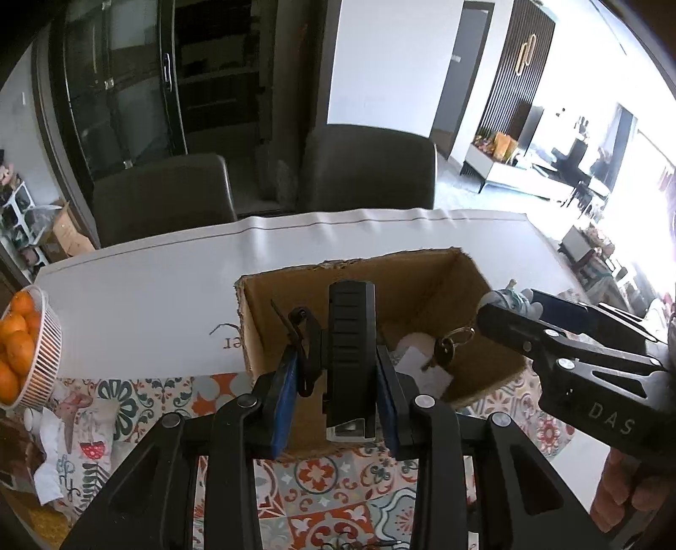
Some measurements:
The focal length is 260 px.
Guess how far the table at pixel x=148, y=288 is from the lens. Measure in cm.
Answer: approx. 36.5 centimeters
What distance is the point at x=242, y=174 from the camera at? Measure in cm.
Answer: approx. 187.3 centimeters
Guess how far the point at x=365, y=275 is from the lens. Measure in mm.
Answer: approx. 248 millimeters
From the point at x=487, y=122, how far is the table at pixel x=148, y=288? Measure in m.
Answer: approx. 2.951 meters
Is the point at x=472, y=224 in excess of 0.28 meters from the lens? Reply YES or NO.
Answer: YES
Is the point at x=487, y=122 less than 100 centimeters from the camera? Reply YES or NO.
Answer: NO
